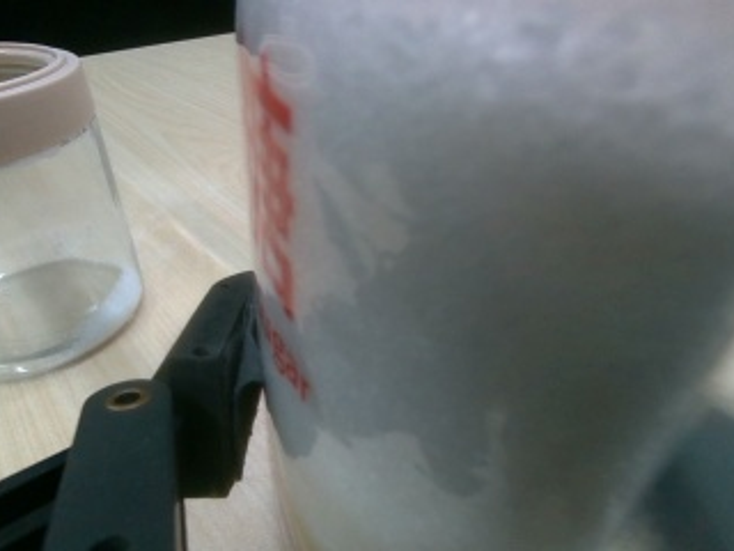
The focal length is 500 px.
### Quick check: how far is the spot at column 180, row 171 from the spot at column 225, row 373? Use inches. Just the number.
10.5

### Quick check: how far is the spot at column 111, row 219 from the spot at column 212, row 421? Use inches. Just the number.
5.2

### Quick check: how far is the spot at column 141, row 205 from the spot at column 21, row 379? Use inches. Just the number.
5.1

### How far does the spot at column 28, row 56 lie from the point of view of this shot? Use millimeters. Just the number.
157

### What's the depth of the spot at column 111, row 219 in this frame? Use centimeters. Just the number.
17.2

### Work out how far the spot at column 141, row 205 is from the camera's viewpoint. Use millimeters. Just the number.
270

